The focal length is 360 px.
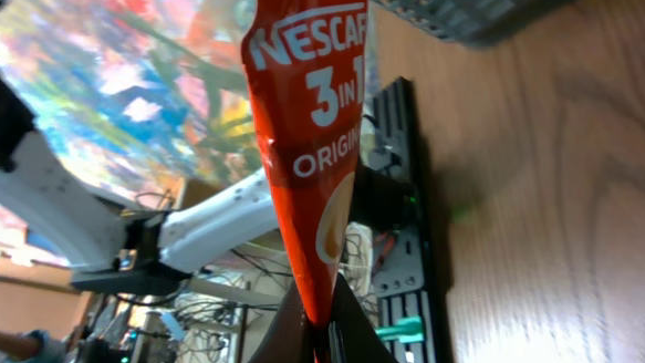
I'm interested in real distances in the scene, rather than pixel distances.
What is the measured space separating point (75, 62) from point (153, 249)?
0.875 metres

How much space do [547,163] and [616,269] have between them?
10.1 cm

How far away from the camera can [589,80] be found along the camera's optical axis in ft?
1.048

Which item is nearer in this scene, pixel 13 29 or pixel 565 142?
pixel 565 142

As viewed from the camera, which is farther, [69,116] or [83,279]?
[69,116]

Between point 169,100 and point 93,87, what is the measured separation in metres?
0.233

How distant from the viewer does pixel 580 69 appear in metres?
0.329

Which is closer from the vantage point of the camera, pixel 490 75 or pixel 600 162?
pixel 600 162

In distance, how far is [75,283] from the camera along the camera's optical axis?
39.9 centimetres

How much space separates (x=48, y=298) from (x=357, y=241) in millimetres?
3063

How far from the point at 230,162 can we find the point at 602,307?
123.4 centimetres

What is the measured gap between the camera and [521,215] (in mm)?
328

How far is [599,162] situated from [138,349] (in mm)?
1212

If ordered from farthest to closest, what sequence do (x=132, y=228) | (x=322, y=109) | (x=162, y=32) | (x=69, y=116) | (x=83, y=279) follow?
(x=69, y=116)
(x=162, y=32)
(x=132, y=228)
(x=83, y=279)
(x=322, y=109)

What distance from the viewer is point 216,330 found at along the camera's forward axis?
2.022 meters

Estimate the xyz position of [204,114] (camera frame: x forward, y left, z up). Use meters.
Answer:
(1.150, 0.386, 0.218)

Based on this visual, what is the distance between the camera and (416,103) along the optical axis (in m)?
0.493

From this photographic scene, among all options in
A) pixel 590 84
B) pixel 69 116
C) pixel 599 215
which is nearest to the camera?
pixel 599 215

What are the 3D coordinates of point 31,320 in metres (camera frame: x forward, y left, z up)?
(2.497, 2.086, -0.996)

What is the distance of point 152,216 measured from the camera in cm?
45.9

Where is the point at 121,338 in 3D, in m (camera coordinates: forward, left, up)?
(1.113, 0.636, -0.495)

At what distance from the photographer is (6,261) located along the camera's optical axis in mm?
2387

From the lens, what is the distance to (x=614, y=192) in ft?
0.909
